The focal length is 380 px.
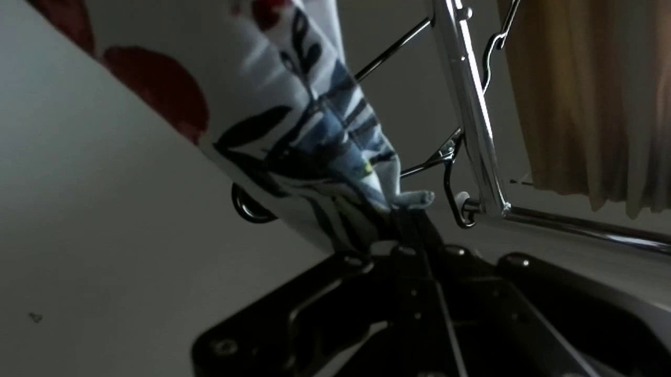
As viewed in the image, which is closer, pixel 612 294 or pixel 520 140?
pixel 612 294

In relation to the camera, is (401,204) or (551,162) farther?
(551,162)

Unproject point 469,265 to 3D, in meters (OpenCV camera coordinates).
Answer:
(0.041, 0.024, 0.120)

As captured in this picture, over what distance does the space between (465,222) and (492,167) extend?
0.083 meters

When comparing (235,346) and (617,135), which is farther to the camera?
(617,135)

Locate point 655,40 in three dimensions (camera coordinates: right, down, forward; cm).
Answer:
(71.3, -33.7, 86.9)

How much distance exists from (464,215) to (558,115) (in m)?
0.912

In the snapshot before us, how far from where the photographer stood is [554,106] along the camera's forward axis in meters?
1.137

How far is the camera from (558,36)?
1.011 meters

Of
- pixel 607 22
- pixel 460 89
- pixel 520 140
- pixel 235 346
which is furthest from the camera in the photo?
pixel 520 140

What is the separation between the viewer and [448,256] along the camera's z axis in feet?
0.414

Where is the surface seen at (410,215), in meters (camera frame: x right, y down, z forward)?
(0.030, 0.011, 0.158)

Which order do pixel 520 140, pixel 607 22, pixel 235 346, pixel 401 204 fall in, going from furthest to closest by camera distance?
1. pixel 520 140
2. pixel 607 22
3. pixel 401 204
4. pixel 235 346

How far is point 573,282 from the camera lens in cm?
11.1

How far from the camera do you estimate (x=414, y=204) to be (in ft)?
0.539

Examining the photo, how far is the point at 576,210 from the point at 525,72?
56.1cm

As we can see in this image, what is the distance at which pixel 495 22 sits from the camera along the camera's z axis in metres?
1.125

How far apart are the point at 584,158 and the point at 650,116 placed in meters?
0.229

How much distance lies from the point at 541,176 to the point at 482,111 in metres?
1.128

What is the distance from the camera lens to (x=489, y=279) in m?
0.106

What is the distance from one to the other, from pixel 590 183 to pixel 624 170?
0.090 meters

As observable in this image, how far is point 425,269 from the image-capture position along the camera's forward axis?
117 mm

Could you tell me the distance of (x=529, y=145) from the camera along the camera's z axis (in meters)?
1.270
